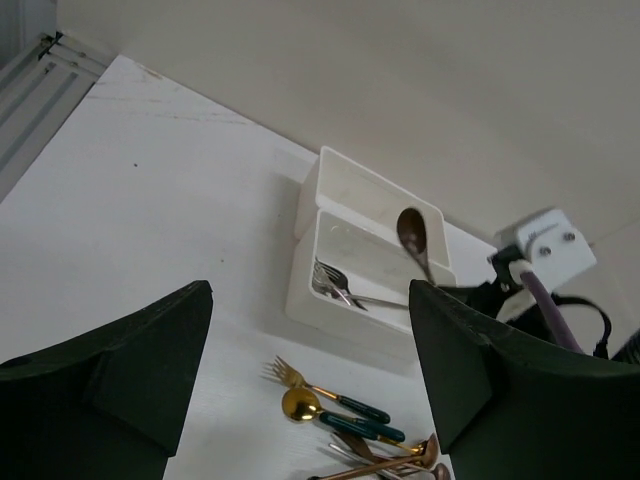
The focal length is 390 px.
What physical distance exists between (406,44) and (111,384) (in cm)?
63.9

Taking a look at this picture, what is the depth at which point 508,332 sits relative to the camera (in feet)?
0.297

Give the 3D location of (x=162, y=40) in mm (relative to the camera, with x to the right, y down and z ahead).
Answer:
(-253, -323, 611)

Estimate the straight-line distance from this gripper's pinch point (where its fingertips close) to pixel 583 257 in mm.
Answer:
192

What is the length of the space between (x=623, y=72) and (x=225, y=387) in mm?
747

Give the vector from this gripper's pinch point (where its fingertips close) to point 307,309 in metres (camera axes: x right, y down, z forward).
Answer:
(-0.014, 0.066, 0.354)

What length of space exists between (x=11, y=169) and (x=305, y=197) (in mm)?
380

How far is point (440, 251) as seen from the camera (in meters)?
0.681

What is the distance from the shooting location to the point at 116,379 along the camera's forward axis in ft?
0.268

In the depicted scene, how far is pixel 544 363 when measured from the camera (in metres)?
0.068

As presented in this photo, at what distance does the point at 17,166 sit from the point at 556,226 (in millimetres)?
560

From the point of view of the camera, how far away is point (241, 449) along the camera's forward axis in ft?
1.384

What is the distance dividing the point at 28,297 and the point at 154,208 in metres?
0.180

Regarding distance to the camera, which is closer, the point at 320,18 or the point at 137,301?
the point at 137,301

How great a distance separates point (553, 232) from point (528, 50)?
1.594 feet

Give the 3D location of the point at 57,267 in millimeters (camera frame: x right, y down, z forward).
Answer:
(-287, 23, 419)

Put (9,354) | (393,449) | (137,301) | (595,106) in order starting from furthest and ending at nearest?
(595,106), (393,449), (137,301), (9,354)

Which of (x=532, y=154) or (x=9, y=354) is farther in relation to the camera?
(x=532, y=154)

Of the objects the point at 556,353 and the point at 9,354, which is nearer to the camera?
the point at 556,353

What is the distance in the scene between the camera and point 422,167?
79.0cm

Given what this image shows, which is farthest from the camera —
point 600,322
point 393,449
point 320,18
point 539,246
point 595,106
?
point 600,322

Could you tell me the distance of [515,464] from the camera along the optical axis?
72 mm

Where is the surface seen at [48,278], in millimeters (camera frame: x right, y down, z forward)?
(-289, 35, 408)

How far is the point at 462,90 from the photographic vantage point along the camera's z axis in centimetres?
65.0

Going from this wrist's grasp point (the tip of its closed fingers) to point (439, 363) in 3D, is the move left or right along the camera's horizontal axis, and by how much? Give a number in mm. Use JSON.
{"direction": "right", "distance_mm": 39}

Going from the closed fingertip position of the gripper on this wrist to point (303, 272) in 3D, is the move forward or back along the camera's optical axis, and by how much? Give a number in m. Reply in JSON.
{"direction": "forward", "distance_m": 0.361}

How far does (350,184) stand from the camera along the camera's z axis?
68.8 centimetres
